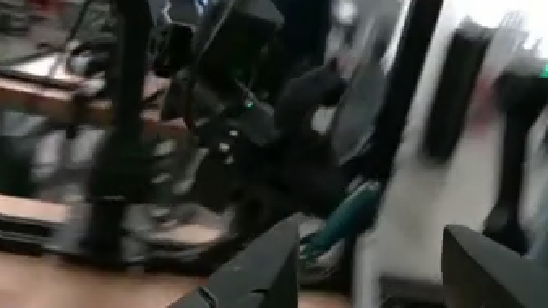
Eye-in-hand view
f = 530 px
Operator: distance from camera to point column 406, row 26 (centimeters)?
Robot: 72.1 centimetres
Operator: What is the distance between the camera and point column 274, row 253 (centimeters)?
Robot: 9.1 centimetres
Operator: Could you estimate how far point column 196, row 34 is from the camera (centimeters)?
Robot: 45.9 centimetres
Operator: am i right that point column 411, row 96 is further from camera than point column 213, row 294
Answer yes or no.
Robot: yes
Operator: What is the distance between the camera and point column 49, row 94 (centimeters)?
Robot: 176.0 centimetres
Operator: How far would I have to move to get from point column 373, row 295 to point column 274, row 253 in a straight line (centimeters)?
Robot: 70.1 centimetres
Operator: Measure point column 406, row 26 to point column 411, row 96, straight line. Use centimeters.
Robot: 9.7 centimetres
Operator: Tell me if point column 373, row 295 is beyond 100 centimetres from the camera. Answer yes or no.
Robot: no
